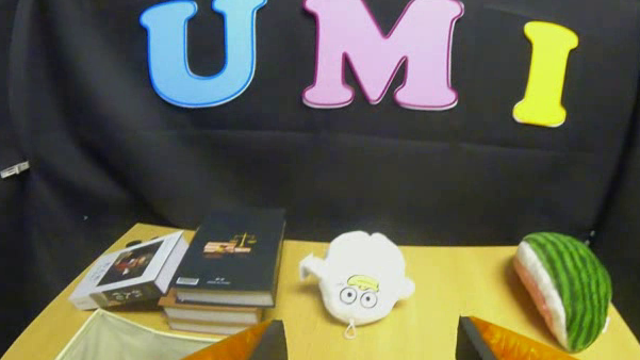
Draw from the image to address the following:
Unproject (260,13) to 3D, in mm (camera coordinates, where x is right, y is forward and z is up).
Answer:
(-149, 706, 431)

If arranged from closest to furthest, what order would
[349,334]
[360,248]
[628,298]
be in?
[349,334] → [360,248] → [628,298]

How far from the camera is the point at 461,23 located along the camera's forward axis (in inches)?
26.64

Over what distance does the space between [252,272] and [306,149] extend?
0.40 meters

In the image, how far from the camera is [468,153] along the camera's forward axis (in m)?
0.81

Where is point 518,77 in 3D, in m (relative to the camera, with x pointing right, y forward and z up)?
(0.470, 0.716, 0.293)

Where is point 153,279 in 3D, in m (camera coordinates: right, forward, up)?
(-0.277, 0.504, -0.180)

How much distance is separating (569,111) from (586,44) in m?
0.23

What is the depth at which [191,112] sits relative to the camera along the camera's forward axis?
81.3cm

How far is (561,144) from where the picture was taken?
2.536 ft

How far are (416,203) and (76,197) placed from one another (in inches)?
39.21

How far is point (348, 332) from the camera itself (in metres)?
0.52

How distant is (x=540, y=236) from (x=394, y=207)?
1.308 feet

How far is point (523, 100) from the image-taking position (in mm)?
738

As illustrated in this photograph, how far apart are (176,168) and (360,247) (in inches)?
21.88

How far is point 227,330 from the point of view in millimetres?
510

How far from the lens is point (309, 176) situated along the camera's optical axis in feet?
2.80

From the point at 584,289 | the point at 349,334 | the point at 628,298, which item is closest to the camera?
the point at 584,289

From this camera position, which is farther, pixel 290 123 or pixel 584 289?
pixel 290 123

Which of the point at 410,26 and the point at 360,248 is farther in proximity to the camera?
the point at 410,26

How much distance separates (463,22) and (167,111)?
752mm

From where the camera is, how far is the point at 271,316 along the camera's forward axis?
572 millimetres

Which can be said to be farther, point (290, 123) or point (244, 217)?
point (290, 123)
